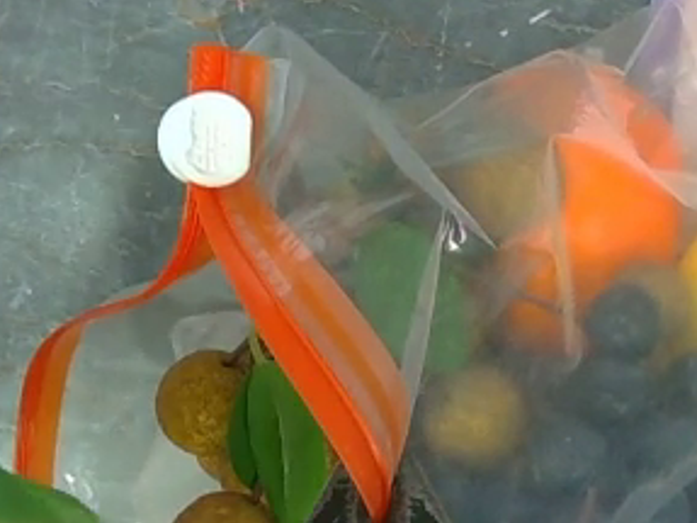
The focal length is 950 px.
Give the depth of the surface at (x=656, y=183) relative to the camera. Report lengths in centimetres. 30.6 centimetres
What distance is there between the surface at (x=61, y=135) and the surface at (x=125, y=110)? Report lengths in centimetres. 2.4 centimetres
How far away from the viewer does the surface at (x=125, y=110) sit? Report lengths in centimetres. 34.3 centimetres
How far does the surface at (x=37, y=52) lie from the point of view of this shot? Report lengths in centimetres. 34.6 centimetres
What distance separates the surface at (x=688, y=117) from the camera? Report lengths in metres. 0.318 metres
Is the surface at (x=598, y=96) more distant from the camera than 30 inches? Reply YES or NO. NO
